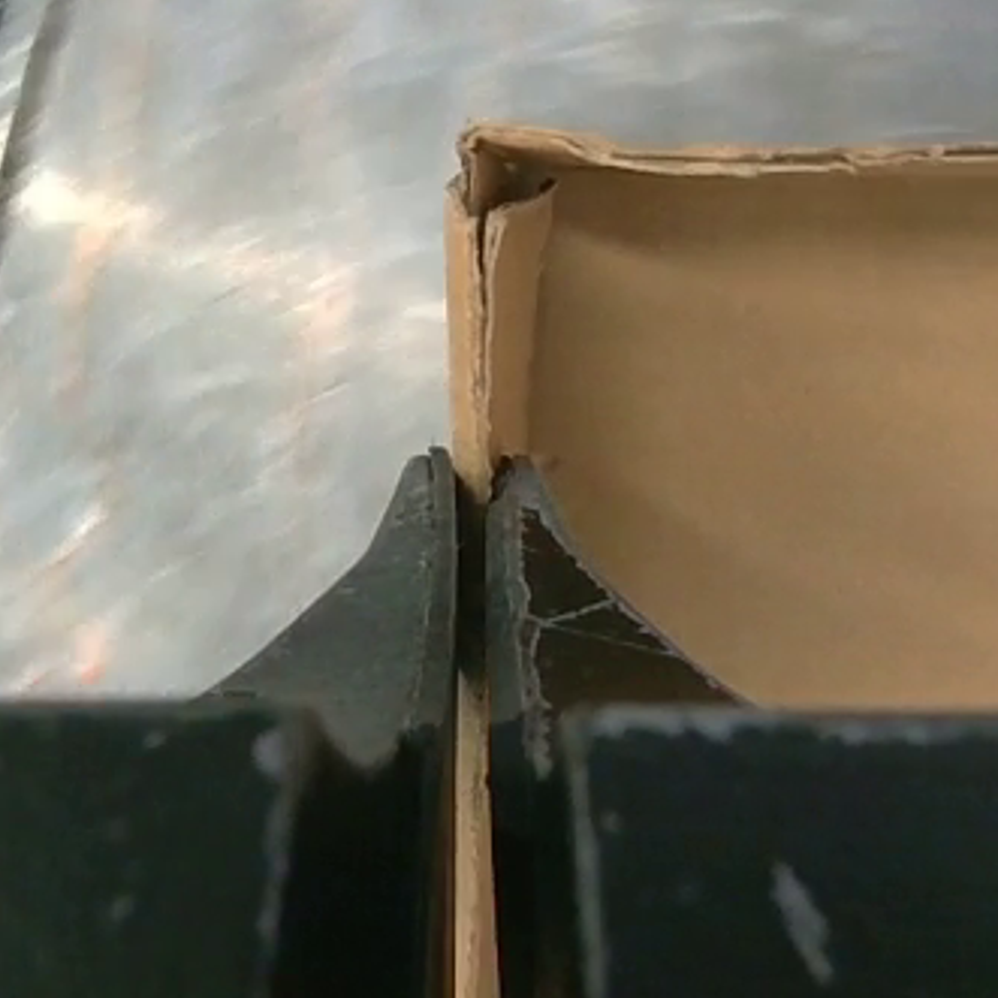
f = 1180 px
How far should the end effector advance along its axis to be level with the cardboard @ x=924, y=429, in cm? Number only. 2.3
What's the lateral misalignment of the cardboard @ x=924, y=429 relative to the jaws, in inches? right by 2.7
